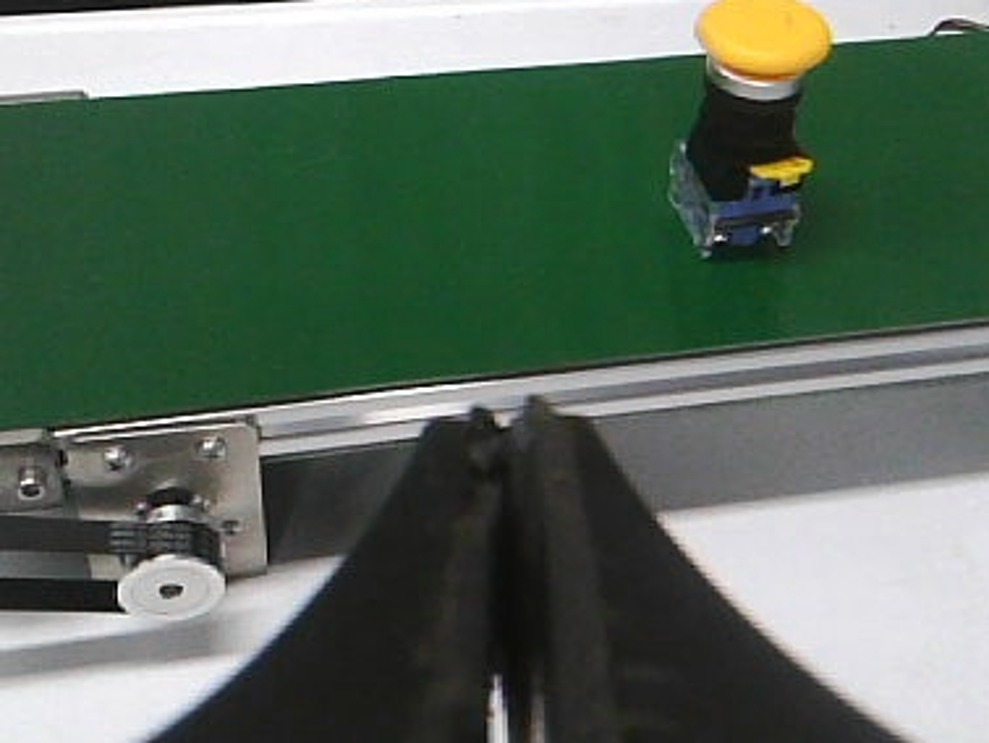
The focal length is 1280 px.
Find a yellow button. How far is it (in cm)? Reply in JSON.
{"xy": [760, 35], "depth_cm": 35.4}
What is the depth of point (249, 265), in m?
0.387
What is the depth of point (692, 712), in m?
0.068
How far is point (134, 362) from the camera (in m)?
0.355
